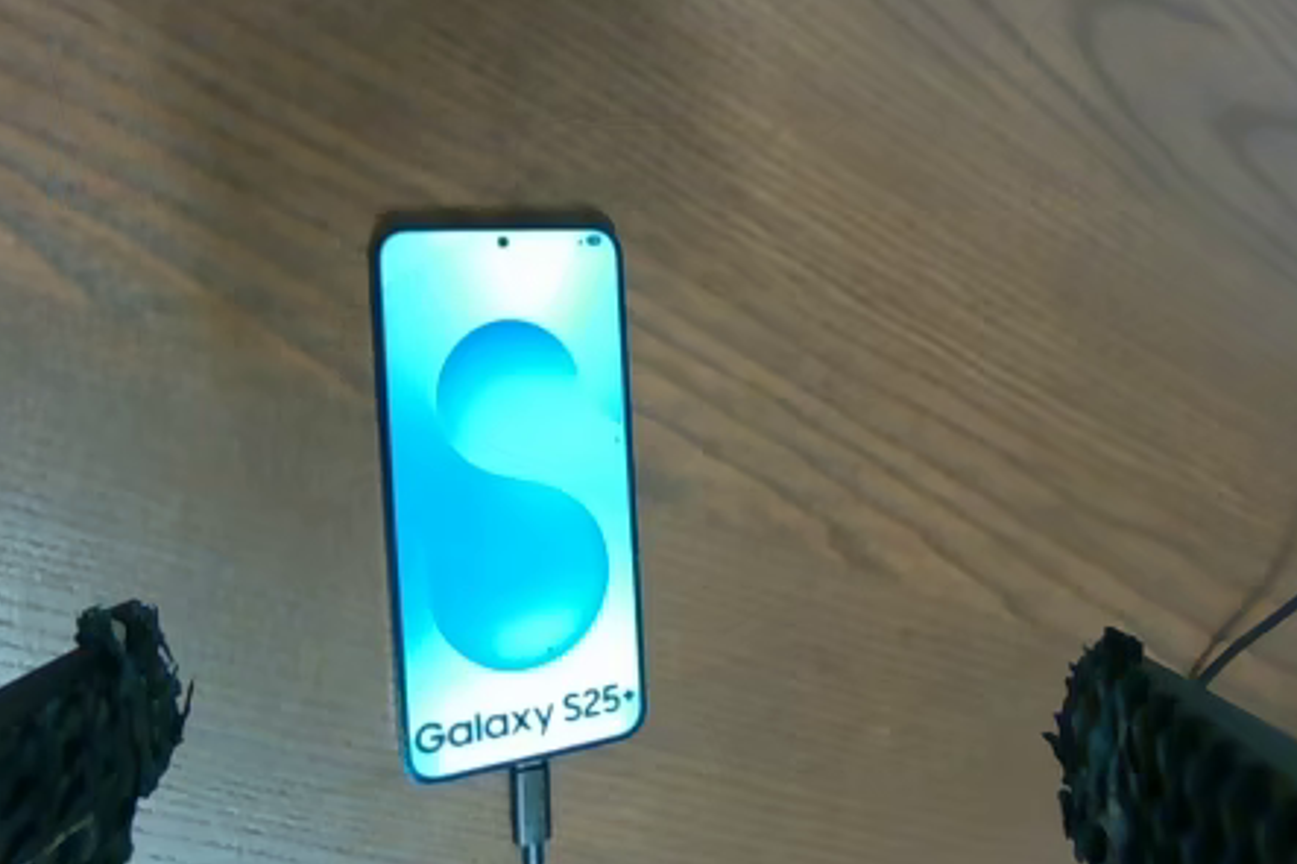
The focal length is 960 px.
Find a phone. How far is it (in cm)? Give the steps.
Pixel: (502, 323)
Edges: (493, 213), (526, 760)
Size in the image = √((526 - 493)² + (760 - 213)²) = 548 px
Actual size ≈ 16.0 cm
Depth = focal length × actual size / size in the image = 960 × 16.0 / 548 = 28.0 cm
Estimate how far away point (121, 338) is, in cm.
24.1
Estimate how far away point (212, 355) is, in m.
0.250
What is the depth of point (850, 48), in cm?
33.9
